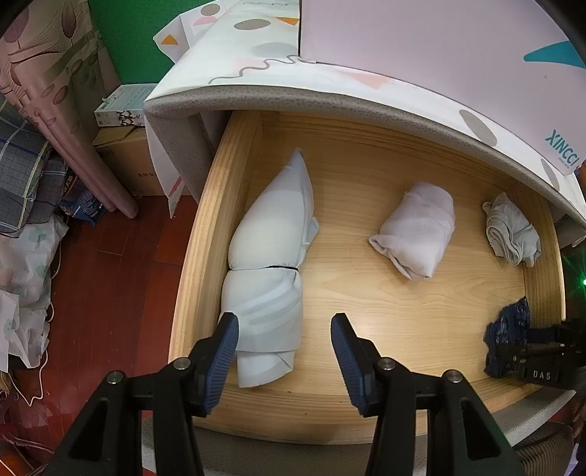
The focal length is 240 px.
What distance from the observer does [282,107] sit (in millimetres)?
109

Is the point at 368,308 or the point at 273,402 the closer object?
the point at 273,402

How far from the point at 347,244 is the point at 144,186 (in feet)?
1.851

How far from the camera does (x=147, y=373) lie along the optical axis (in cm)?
42.6

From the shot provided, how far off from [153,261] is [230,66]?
54.3 centimetres

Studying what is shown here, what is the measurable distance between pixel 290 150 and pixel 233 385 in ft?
0.807

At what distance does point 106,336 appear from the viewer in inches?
17.51

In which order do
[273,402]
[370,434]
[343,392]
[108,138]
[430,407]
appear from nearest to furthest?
[430,407] → [370,434] → [273,402] → [343,392] → [108,138]

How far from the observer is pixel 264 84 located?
3.96 inches

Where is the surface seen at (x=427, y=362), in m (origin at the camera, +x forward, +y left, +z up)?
(0.182, -0.134, -0.118)

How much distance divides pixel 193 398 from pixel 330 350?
150 millimetres

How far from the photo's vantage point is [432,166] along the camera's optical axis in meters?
0.266

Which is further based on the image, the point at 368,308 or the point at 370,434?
the point at 368,308

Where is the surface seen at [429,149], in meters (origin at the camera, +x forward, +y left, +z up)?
(0.256, -0.177, 0.117)

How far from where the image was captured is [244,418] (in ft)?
0.338

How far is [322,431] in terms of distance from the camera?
10.1cm

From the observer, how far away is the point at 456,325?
0.639 feet
